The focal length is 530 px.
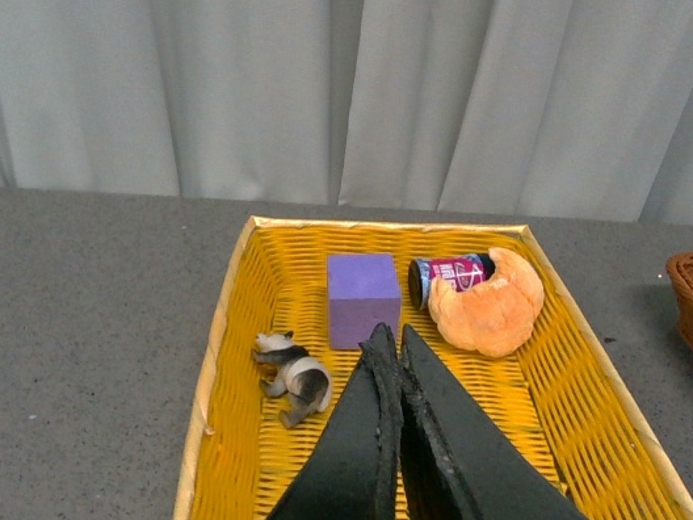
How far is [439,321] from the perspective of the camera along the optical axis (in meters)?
0.450

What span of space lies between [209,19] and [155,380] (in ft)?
1.197

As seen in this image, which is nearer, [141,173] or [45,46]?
[45,46]

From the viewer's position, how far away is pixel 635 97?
0.569 metres

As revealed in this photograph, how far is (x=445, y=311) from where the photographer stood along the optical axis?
1.456 feet

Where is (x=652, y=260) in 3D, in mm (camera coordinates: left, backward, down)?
(-357, -611, 1)

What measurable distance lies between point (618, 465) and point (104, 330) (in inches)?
16.41

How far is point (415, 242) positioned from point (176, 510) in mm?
331

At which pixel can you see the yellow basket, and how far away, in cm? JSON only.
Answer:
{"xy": [214, 385], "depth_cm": 34.3}

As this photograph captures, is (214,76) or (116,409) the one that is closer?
(116,409)

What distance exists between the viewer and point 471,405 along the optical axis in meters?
0.077

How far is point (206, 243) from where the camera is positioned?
22.71 inches

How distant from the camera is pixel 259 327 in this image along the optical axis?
0.448m

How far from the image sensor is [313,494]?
0.062 meters

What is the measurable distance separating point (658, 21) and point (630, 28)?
25mm

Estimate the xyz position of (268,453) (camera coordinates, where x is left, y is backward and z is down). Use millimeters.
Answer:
(55, -372, 137)

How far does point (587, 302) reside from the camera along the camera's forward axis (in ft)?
1.774

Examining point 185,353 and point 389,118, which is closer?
point 185,353
